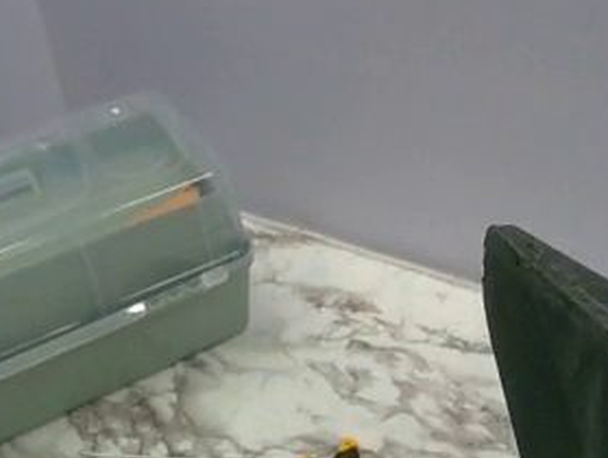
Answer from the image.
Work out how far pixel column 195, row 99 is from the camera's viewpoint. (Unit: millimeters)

994 millimeters or so.

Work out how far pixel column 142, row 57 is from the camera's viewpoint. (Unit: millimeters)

993 millimeters or so.

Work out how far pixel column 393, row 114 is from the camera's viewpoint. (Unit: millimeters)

859 millimeters or so.

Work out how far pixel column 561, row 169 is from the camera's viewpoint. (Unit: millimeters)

798 millimeters or so.

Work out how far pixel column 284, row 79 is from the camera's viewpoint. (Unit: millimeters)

904 millimeters or so.

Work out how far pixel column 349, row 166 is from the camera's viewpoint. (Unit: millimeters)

933 millimeters or so.

